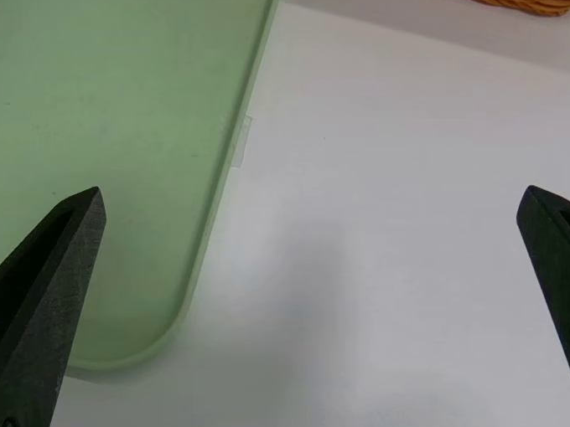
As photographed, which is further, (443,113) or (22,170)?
(443,113)

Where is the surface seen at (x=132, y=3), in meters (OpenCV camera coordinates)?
(-0.085, -0.116, 0.300)

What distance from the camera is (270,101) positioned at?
28.7 centimetres

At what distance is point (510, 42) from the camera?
33.2cm

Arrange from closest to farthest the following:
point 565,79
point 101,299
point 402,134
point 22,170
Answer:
point 101,299, point 22,170, point 402,134, point 565,79

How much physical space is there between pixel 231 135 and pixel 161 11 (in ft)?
0.29

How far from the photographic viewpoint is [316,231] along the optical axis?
0.843ft

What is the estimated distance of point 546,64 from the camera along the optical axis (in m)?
0.33

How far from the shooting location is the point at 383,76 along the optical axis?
30.6 cm

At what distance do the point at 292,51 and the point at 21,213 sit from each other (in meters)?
0.17

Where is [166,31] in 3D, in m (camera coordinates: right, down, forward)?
(-0.065, -0.099, 0.295)

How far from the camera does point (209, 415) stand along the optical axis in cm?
21.4

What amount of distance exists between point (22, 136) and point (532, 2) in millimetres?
299

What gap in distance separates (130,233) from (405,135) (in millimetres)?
150

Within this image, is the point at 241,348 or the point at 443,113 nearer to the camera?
the point at 241,348

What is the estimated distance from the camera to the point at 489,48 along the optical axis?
0.33 m

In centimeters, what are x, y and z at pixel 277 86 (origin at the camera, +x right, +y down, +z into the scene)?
(-0.5, -6.7, 29.2)

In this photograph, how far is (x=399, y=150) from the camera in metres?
0.28

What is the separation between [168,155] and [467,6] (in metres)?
0.21

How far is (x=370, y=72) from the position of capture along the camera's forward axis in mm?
305

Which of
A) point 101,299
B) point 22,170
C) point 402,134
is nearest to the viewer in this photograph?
point 101,299

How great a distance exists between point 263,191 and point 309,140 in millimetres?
39

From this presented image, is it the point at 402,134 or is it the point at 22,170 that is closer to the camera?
the point at 22,170
